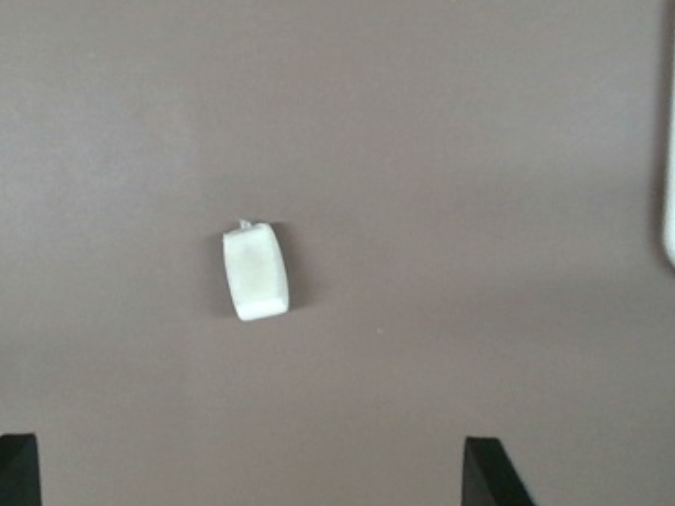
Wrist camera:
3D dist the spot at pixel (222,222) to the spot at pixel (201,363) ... 0.102 m
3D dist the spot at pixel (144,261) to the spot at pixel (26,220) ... 0.090 m
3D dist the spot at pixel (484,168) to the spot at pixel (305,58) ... 0.146 m
